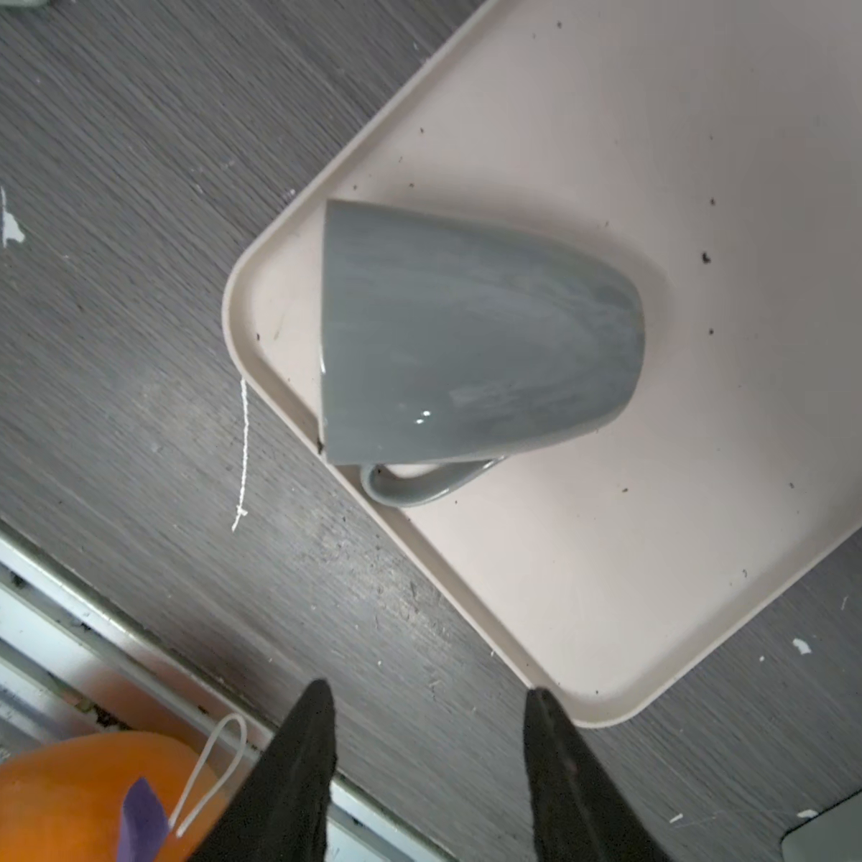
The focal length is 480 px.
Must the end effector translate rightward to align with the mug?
Yep
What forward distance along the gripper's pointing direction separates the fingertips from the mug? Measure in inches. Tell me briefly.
About 3 inches.
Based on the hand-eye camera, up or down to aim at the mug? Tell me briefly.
Needs to go up.
